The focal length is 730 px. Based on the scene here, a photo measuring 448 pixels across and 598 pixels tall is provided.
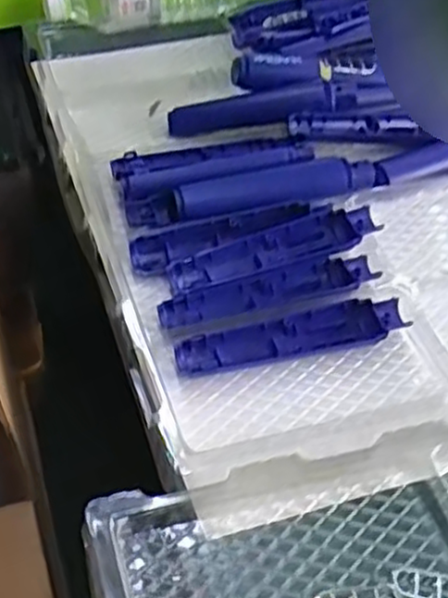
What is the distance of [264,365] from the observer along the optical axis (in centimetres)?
52.1

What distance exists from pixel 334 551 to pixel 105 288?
251mm

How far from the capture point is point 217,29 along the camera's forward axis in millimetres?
858

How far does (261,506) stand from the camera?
17.35 inches

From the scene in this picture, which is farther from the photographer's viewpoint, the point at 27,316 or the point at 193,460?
the point at 27,316

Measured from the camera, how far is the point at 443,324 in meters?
0.559

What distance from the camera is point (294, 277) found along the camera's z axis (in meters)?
0.574

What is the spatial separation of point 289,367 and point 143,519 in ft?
0.526

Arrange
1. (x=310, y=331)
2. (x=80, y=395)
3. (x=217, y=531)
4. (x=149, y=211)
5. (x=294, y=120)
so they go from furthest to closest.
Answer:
1. (x=80, y=395)
2. (x=294, y=120)
3. (x=149, y=211)
4. (x=310, y=331)
5. (x=217, y=531)

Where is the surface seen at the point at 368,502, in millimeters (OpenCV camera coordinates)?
(91, 128, 454)

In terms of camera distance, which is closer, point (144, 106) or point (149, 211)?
point (149, 211)

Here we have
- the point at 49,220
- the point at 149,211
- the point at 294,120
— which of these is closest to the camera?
the point at 149,211

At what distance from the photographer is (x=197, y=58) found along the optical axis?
79.2cm

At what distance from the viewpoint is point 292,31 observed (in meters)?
0.811

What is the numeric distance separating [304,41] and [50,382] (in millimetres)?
738

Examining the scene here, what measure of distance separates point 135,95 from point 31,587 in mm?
480

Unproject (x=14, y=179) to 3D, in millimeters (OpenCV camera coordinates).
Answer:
(-304, -173, 1047)

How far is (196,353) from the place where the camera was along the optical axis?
1.679 ft

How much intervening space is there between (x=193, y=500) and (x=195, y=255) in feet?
0.686

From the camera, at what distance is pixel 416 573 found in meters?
0.423

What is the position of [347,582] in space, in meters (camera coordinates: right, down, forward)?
(0.072, 0.165, 0.417)

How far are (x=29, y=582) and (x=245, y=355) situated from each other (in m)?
0.266

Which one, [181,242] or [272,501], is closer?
[272,501]
